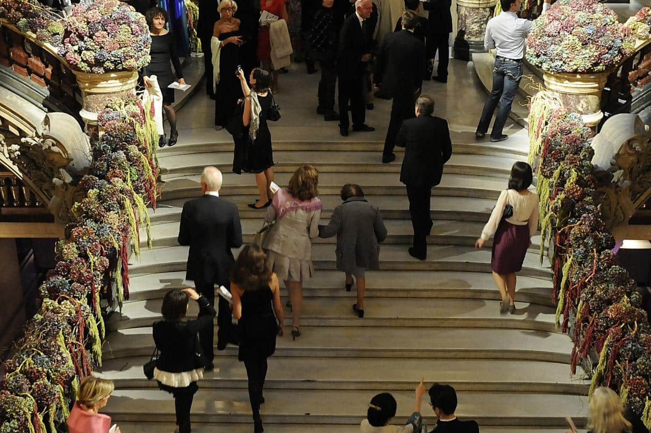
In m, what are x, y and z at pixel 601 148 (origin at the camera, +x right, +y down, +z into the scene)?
(2.85, -0.71, 10.03)

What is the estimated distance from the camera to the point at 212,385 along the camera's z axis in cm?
846

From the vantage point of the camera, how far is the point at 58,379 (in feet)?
25.0

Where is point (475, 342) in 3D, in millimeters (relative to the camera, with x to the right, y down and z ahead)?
(1362, 1140, 8915)

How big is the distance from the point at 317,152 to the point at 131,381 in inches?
143

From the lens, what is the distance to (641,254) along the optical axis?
1781 centimetres

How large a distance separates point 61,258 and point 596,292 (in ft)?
15.1

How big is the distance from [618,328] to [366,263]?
2.18 meters

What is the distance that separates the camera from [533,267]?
32.0 ft

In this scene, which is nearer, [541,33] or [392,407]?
[392,407]

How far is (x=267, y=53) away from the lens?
11.8 m

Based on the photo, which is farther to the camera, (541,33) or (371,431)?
(541,33)

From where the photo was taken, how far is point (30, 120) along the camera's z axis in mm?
10379

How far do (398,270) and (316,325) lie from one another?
1.11m

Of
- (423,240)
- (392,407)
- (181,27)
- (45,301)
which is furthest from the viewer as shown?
(181,27)

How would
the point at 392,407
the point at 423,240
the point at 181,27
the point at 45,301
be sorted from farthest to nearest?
the point at 181,27, the point at 423,240, the point at 45,301, the point at 392,407

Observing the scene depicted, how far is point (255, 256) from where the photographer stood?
7.24m

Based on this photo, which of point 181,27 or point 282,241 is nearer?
point 282,241

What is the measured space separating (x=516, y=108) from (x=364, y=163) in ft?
8.00

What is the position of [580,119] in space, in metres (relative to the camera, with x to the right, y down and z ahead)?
(2.71, -1.03, 10.28)

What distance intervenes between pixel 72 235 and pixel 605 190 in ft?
16.9

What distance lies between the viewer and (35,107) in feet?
34.5

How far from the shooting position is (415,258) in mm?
9689
